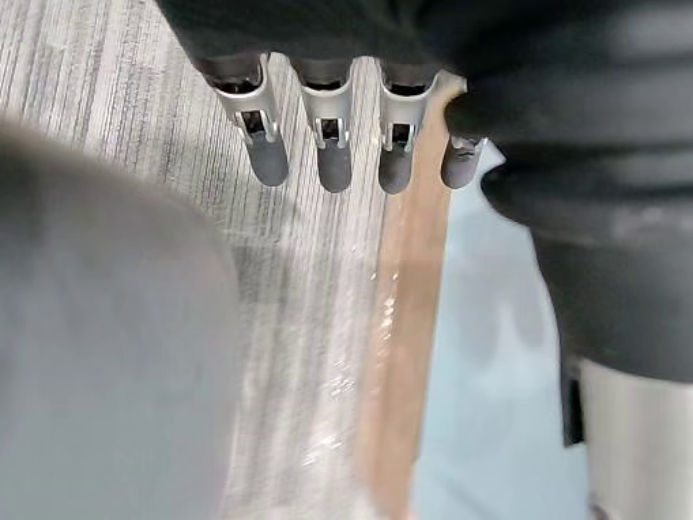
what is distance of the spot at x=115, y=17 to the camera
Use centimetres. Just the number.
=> 49.1
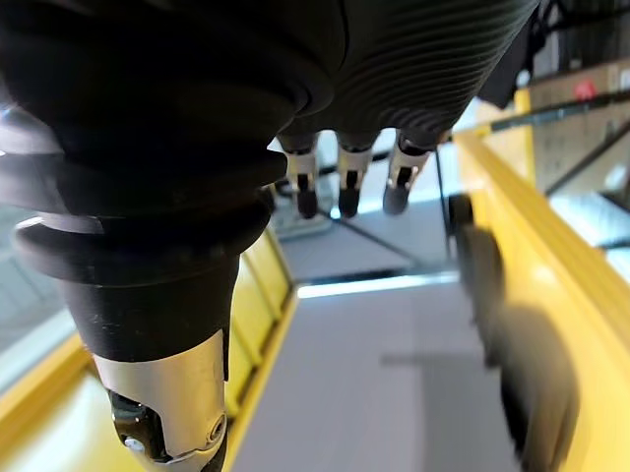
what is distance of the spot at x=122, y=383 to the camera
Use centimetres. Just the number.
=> 7.4
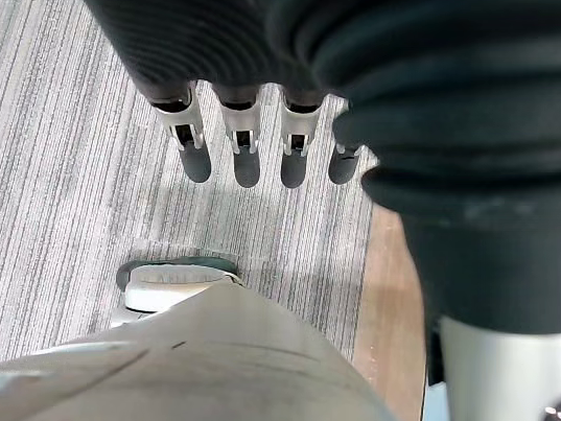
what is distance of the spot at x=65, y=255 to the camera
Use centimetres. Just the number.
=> 47.5
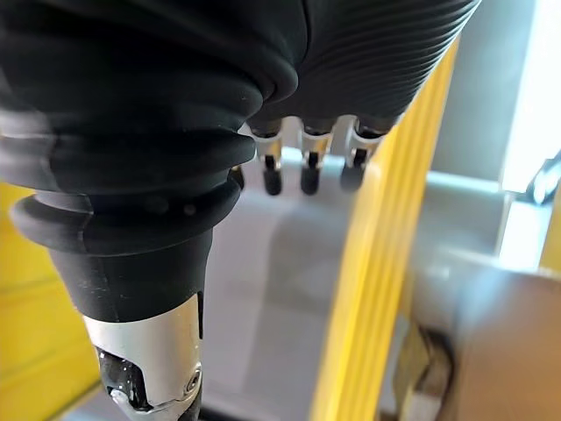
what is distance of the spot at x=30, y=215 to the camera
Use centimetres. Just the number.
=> 5.8
